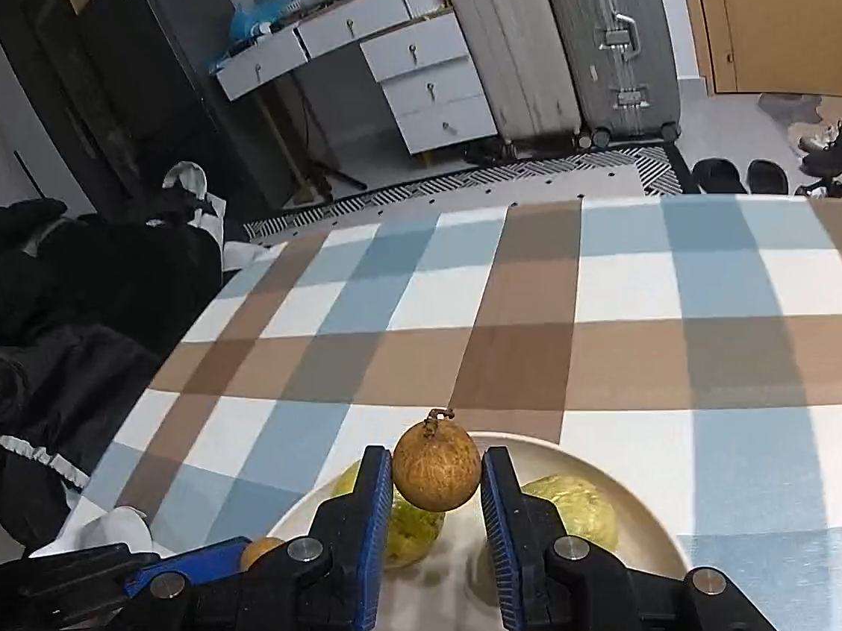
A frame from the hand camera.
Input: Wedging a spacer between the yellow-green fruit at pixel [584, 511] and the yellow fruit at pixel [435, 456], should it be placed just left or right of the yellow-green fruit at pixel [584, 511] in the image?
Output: left
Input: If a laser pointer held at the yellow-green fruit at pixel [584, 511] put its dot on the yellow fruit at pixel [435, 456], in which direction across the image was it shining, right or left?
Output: left
